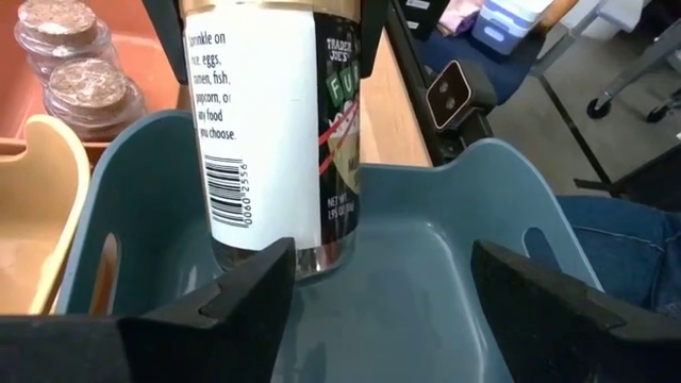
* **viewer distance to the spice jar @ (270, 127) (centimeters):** 9.6
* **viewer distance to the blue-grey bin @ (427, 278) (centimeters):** 21.9
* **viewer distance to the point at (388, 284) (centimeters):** 20.9
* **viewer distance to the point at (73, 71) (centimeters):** 15.7
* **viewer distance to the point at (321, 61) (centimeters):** 9.4
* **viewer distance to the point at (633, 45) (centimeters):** 284.6
